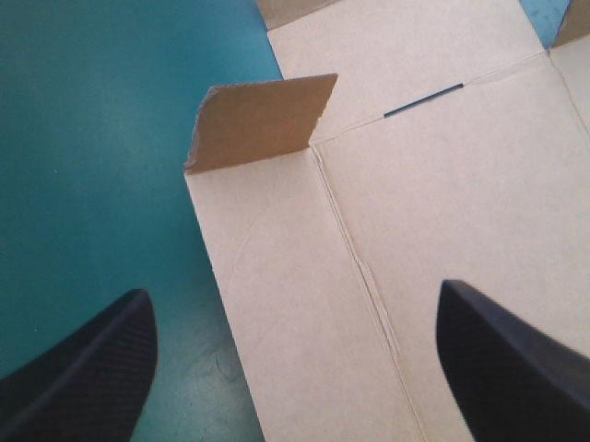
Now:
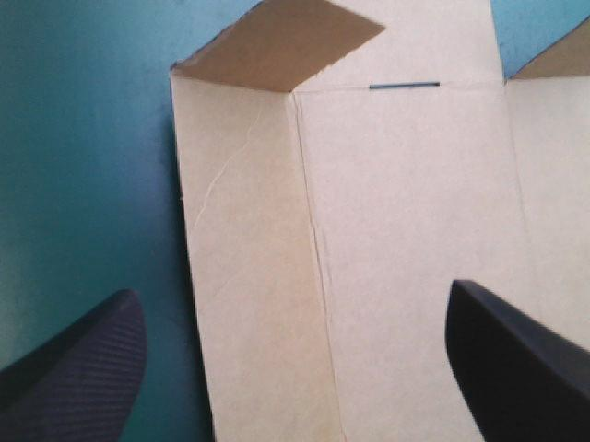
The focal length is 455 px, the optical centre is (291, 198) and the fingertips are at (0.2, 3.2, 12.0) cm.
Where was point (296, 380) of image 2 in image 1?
[360, 416]
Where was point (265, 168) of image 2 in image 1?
[292, 222]
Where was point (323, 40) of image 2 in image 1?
[285, 106]
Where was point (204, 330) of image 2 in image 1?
[250, 377]
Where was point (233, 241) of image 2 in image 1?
[269, 294]
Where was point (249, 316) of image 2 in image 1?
[296, 360]
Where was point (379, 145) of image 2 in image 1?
[409, 167]
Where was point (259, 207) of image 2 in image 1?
[292, 258]
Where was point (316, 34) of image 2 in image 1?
[273, 105]
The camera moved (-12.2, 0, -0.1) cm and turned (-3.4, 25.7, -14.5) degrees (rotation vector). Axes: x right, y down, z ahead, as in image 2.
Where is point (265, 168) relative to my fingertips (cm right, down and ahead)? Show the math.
In image 1: (292, 222)
Lens distortion: small
Corrected for the turn = (292, 222) rotated by (3.4, -25.7, 14.5) degrees = (72, 167)
Parallax in x = 72 - 265 = -193 px
Pixels from centre = 72 - 291 = -219 px
Depth = (focal length * move right - pixels from centre * move ahead) / parallax = (455 * (-12.2) - (-219) * (-0.1)) / (-193) = (-5551 - 21.9) / (-193) = -5572.9 / (-193) = 28.9 cm
Right of the camera = (x - centre x) * depth / focal length = (265 - 291) * 28.9 / 455 = -1.7 cm
Down from the camera = (y - centre y) * depth / focal length = (168 - 198) * 28.9 / 455 = -1.9 cm
From the fingertips = (right, down, depth) - fingertips = (-1.7, -1.9, 28.9) - (0.2, 3.2, 12.0) = (-1.9, -5.1, 16.9) cm
Would closing now pinch that exact spot? no
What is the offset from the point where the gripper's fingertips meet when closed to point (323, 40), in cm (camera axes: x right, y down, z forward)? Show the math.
In image 1: (285, 106)
Lens distortion: small
Corrected for the turn = (285, 106) rotated by (3.4, -25.7, 14.5) degrees = (97, 40)
Parallax in x = 97 - 323 = -226 px
Pixels from centre = 97 - 291 = -194 px
Depth = (focal length * move right - pixels from centre * move ahead) / parallax = (455 * (-12.2) - (-194) * (-0.1)) / (-226) = (-5551 - 19.4) / (-226) = -5570.4 / (-226) = 24.6 cm
Right of the camera = (x - centre x) * depth / focal length = (323 - 291) * 24.6 / 455 = 1.7 cm
Down from the camera = (y - centre y) * depth / focal length = (40 - 198) * 24.6 / 455 = -8.5 cm
From the fingertips = (right, down, depth) - fingertips = (1.7, -8.5, 24.6) - (0.2, 3.2, 12.0) = (1.5, -11.7, 12.6) cm
Would closing now pinch that exact spot? no
